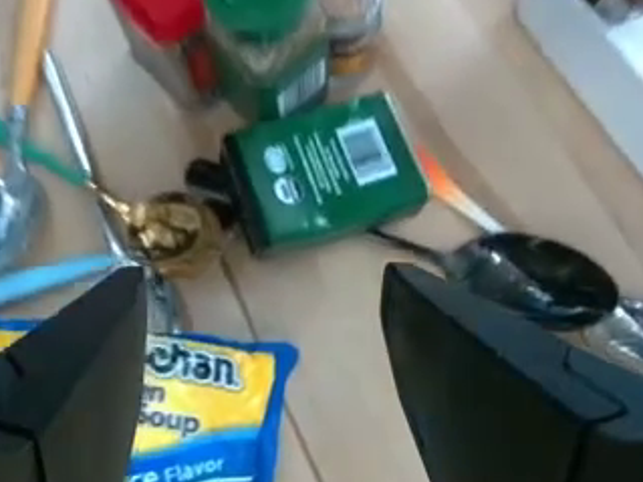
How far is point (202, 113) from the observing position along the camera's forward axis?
34.7cm

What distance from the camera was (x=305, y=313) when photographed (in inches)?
12.55

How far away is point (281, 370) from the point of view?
0.303m

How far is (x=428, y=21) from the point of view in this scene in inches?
14.20

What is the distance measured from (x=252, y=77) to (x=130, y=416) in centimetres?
20.4

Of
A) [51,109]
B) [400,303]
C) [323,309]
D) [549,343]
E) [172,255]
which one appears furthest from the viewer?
[51,109]

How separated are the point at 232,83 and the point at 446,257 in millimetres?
129

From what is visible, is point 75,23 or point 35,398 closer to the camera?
point 35,398

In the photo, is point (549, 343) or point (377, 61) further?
point (377, 61)

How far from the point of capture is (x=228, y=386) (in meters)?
0.280

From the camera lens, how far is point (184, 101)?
33.8cm

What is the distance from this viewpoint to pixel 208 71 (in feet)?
1.027

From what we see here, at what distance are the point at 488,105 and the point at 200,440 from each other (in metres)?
0.216

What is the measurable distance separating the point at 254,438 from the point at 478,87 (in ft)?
0.678

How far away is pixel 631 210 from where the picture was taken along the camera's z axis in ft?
1.090

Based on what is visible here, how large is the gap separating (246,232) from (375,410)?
98mm

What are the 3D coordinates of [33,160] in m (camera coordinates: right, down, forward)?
(-0.157, -0.044, 0.338)

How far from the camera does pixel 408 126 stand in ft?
1.132

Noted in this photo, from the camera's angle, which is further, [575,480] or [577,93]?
[577,93]

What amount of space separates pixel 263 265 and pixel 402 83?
121 millimetres

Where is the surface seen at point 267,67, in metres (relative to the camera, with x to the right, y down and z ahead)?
(-0.022, -0.071, 0.265)

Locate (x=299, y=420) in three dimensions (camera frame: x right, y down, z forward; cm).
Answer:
(-1.1, 8.1, 30.6)

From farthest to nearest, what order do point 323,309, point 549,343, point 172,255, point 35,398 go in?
1. point 323,309
2. point 172,255
3. point 549,343
4. point 35,398
